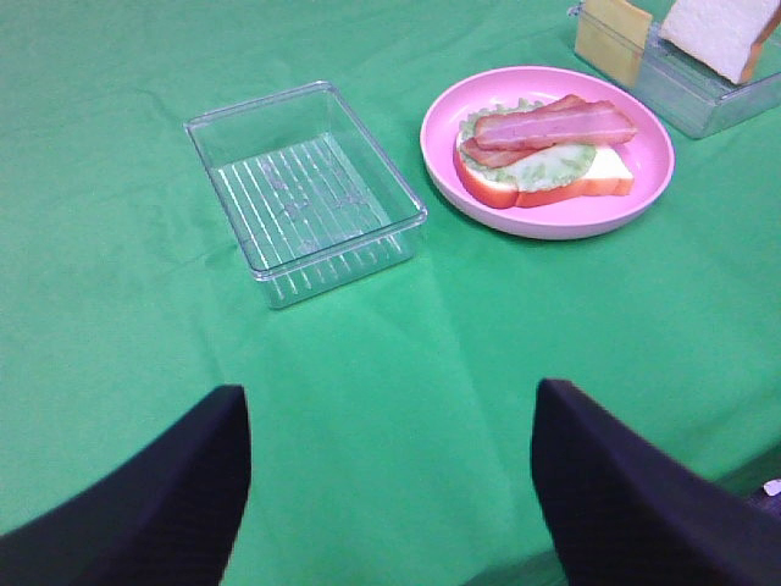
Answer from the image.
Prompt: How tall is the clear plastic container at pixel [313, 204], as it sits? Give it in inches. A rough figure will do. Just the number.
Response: 2

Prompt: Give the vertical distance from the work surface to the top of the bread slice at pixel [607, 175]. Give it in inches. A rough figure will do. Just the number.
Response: 1

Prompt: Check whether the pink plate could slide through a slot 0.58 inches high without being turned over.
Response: Nope.

